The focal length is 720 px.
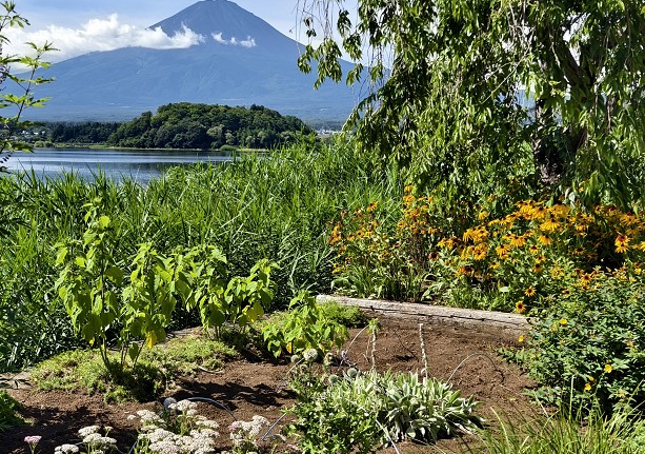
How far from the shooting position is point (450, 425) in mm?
3428

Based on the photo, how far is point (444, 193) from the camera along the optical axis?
235 inches

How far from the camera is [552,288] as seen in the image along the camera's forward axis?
5.22 m

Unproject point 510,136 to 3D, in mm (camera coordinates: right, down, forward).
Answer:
(1470, -719, 5817)

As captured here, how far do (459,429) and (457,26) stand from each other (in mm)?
3127

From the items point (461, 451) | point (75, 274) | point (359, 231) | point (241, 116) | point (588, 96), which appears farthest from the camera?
point (241, 116)

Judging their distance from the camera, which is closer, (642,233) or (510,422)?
(510,422)

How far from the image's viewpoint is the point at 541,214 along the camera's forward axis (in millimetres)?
5187

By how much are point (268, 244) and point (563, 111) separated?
247 cm

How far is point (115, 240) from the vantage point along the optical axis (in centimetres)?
408

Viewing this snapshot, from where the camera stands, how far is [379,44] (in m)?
6.22

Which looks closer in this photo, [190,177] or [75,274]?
[75,274]

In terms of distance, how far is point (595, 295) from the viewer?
4.05m

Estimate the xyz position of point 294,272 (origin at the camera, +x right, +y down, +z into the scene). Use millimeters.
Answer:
(-237, 362, 5896)

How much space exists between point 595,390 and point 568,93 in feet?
6.85

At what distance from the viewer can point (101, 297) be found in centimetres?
337

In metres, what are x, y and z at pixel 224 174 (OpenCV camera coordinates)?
(-1.08, -0.58, 7.88)

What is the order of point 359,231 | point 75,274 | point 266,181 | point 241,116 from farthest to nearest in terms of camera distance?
point 241,116, point 266,181, point 359,231, point 75,274

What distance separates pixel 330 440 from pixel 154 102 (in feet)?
253

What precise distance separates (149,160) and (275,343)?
14.4 feet

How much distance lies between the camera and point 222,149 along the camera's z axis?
8651 mm

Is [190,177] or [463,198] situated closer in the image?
[463,198]

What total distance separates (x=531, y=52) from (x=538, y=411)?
250 centimetres
